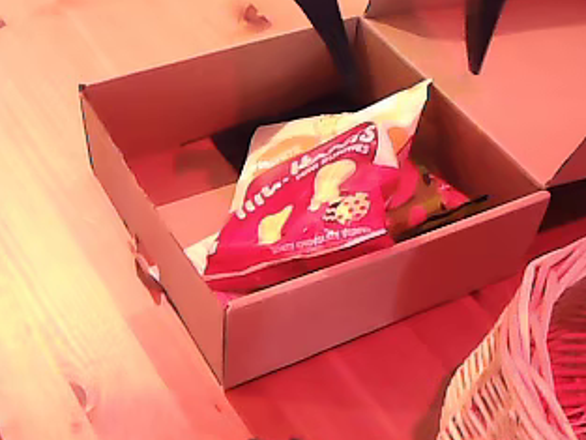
### distance camera point <287, 427>
Answer in a sentence.
The depth is 43.0 centimetres.

### Calculate the distance from point <36, 75> to point <176, 396>. Tell me briefly.
Straight line: 29.7 centimetres.

### Of point <508, 133> and point <515, 326>, which one is farther from the camera? Answer in a sentence.
My answer is point <508, 133>.

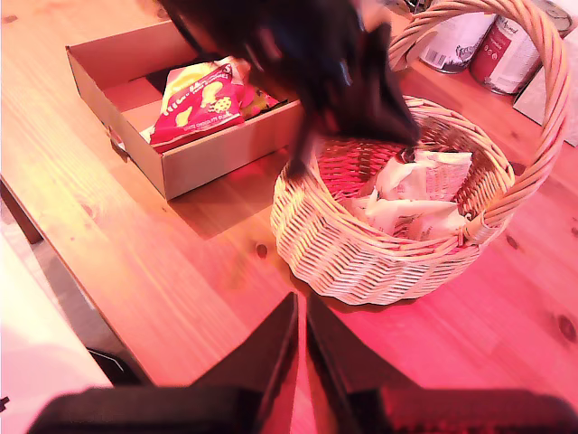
### distance camera the red bag located at <200, 114>
Answer in a sentence.
The depth is 43.8 centimetres.

### Calculate the distance from the shallow cardboard box located at <216, 154> to point <202, 60>. Tell me briefly.
Straight line: 22.2 centimetres.

